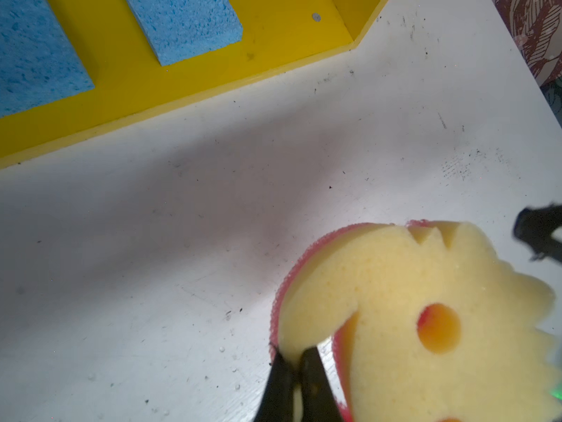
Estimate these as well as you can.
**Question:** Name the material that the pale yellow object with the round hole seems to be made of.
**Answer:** Soft foam or sponge

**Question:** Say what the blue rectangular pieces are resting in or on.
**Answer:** A yellow tray

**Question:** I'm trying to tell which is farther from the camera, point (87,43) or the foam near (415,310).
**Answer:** point (87,43)

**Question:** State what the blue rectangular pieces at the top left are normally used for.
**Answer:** They look like sponges, which are normally used for wiping and cleaning surfaces.

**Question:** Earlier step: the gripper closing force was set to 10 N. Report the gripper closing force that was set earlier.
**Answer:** 10 N

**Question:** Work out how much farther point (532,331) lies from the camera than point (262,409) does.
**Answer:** 0.021 metres

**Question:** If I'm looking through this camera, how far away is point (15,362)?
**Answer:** 0.162 metres

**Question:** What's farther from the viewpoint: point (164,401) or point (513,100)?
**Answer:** point (513,100)

